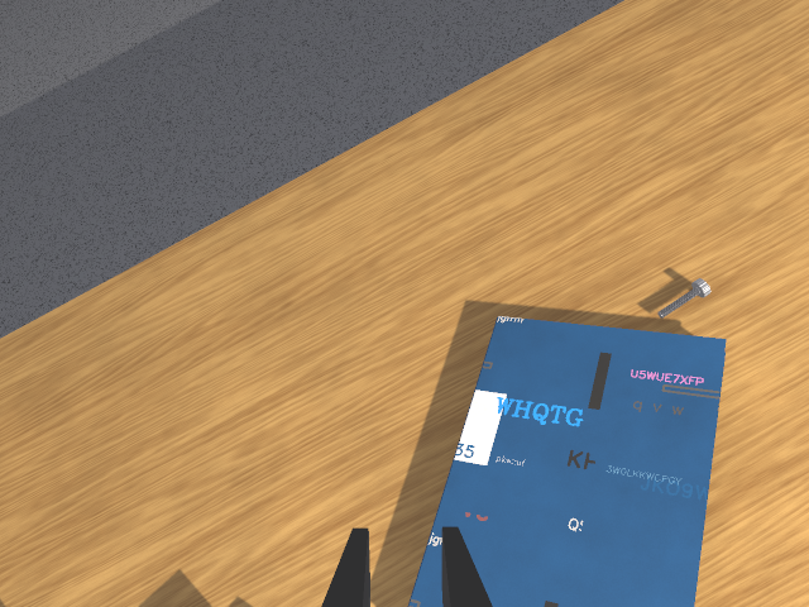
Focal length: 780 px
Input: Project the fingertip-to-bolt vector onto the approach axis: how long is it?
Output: 13.9in
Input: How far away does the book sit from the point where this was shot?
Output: 17.5in
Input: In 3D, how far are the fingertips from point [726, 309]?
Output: 15.9in
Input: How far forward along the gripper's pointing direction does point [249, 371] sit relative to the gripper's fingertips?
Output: 16.4in
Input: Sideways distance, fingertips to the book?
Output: 4.1in to the right
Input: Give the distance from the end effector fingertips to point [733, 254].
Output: 17.2in
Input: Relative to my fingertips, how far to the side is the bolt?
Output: 7.5in to the right
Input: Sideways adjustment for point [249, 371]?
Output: 4.4in to the left
